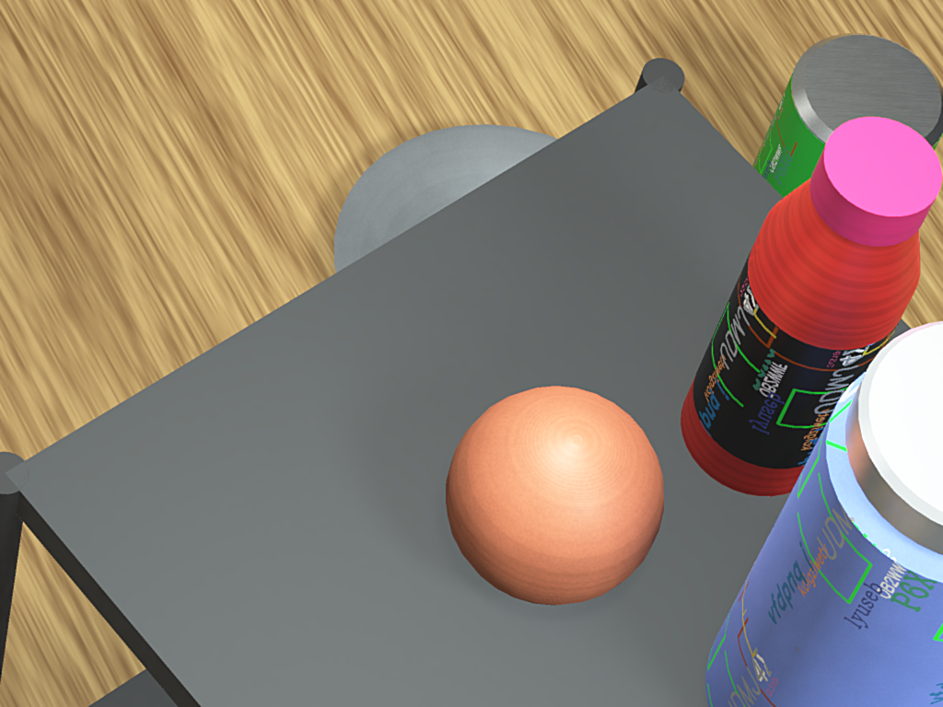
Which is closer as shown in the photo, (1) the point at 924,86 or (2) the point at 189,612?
(2) the point at 189,612

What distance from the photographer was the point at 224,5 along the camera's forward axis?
58.25 inches

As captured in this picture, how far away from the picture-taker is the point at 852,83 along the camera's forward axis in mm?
1361

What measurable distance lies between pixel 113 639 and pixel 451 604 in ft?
1.468

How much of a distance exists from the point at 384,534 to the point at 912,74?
21.67 inches

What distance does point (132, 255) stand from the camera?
1399 mm

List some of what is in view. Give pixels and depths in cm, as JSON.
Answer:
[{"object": "ball", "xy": [554, 495], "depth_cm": 83.8}]

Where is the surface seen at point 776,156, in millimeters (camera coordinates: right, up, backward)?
(126, 81, -1380)

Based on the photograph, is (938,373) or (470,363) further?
(470,363)

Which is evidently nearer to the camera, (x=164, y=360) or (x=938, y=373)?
(x=938, y=373)

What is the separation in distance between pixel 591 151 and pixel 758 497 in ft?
0.393

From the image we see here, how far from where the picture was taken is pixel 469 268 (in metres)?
0.936

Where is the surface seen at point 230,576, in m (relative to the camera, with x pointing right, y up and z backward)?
(-0.063, -0.058, -0.869)

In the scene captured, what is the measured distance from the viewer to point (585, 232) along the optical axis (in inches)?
37.39

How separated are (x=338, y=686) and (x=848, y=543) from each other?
15.5cm

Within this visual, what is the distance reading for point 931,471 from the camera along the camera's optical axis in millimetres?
751

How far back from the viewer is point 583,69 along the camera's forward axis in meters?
1.497

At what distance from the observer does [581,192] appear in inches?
37.67
